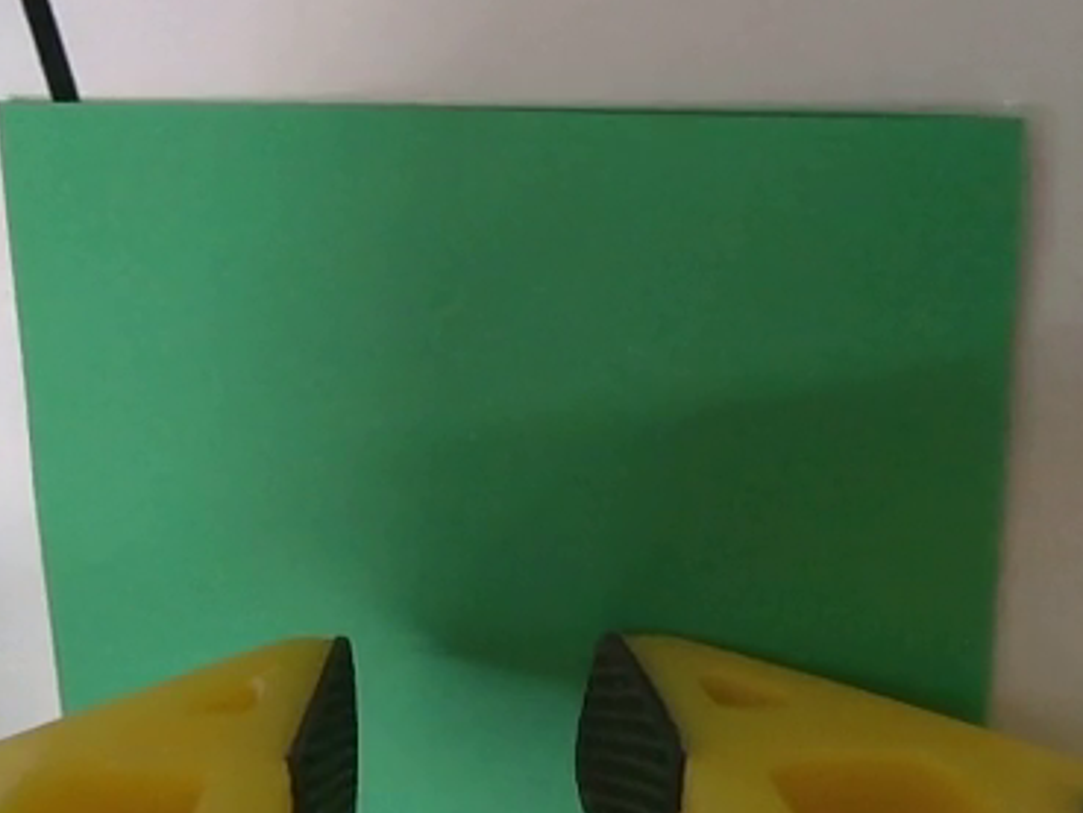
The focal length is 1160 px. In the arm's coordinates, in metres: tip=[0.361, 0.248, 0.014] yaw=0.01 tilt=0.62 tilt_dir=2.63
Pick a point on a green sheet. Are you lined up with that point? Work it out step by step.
Green sheet: at (468, 391)
Spot straight below the gripper: (515, 668)
Offset right in the image ~ -0.003 m
Offset up in the image ~ 0.024 m
Image right, in the arm's axes = (cos(yaw), sin(yaw)) = (cos(0.01), sin(0.01)) = (1.000, 0.010)
Image up, in the arm's axes = (-sin(yaw), cos(yaw)) = (-0.010, 1.000)
Move = offset right * image right + offset up * image up = -0.003 * (1.000, 0.010) + 0.024 * (-0.010, 1.000) = (-0.003, 0.024) m
Target = tip + move = (0.361, 0.248) + (-0.003, 0.024) = (0.358, 0.272) m
Length of the move = sqrt((-0.003)**2 + 0.024**2) = 0.024 m
Lined up (within 0.02 m)? 0.024 >= 0.02, so no
